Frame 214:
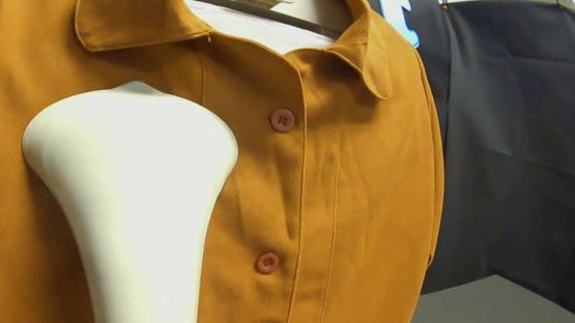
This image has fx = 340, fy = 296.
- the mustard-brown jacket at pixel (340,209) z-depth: 23.6 cm.
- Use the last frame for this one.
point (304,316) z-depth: 22.1 cm.
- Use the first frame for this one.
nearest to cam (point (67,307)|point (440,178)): Point (67,307).
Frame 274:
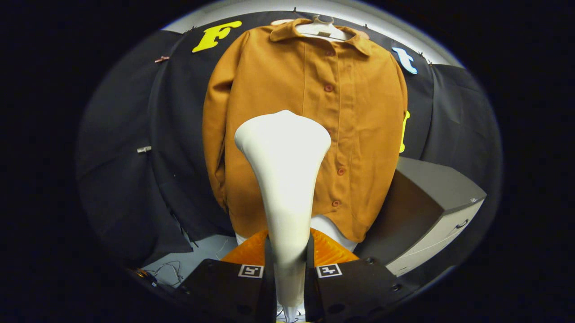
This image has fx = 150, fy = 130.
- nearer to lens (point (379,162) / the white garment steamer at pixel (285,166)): The white garment steamer at pixel (285,166).
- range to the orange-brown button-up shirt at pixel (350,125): 24.7 cm.
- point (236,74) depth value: 21.4 cm.
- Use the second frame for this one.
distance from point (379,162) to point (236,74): 35.0 cm.
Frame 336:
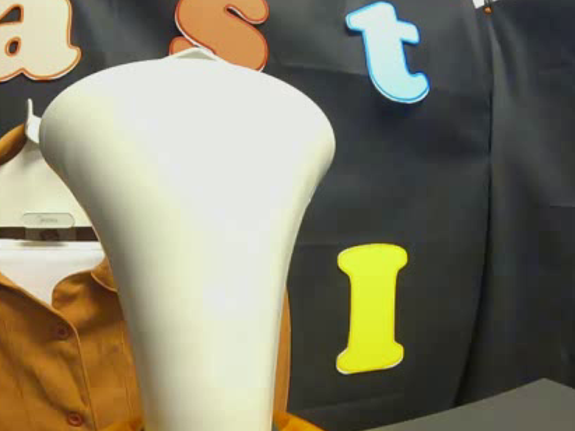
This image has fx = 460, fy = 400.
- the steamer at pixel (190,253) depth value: 10.4 cm.
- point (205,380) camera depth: 10.1 cm.
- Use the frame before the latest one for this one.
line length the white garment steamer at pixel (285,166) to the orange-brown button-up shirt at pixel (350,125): 20.0 cm.
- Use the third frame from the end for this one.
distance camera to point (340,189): 23.6 cm.
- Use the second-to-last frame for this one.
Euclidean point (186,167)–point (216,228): 59.9 cm.
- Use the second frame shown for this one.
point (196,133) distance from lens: 60.9 cm.
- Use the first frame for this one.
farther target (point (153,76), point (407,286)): Point (407,286).
